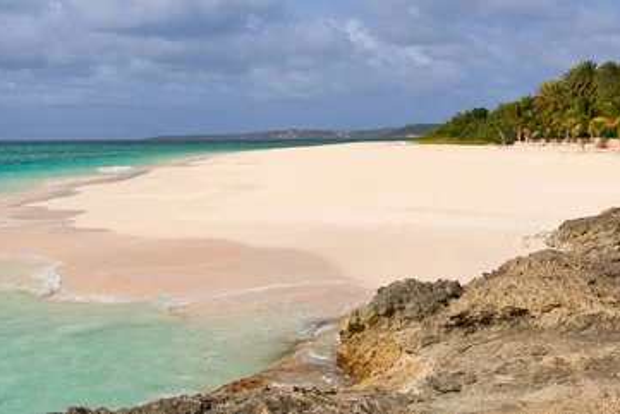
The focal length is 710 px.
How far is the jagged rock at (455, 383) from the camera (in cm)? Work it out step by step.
Edge pixels: (428, 385), (477, 379)
Physical size ≈ 37.7 cm
Size in pixels = √((477 − 428)² + (385 − 379)²) = 49 px
Depth = focal length × physical size / size in pixels = 710 × 37.7 / 49 = 546.3 cm
